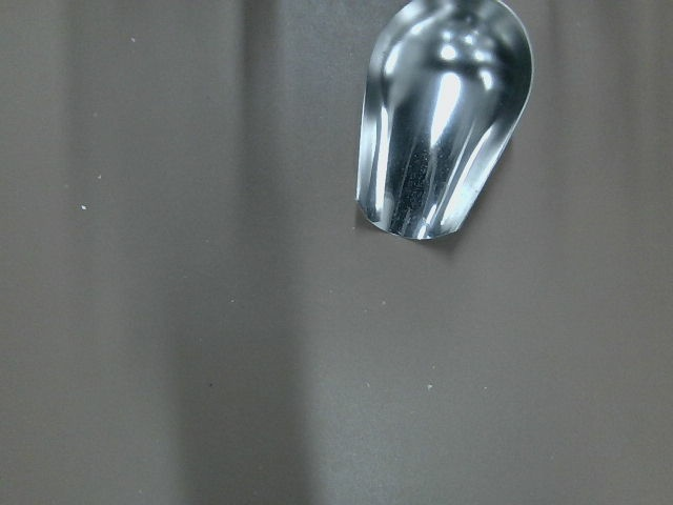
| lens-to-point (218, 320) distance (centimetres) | 33.0 |
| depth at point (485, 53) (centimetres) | 29.8 |
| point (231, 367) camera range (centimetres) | 33.0 |
